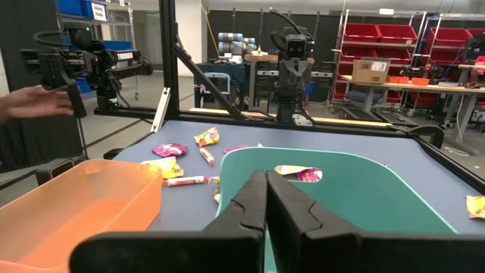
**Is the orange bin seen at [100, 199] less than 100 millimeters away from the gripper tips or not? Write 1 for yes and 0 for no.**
0

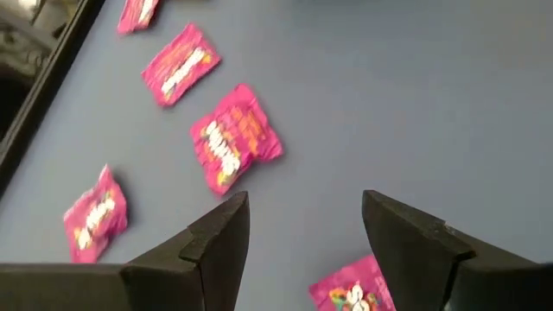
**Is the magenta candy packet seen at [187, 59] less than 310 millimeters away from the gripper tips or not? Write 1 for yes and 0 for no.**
1

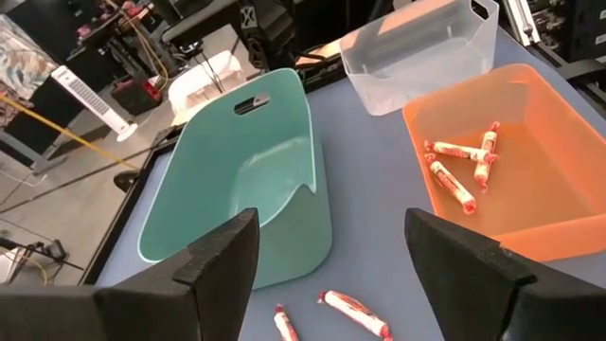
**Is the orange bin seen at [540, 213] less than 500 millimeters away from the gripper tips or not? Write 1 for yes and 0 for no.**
1

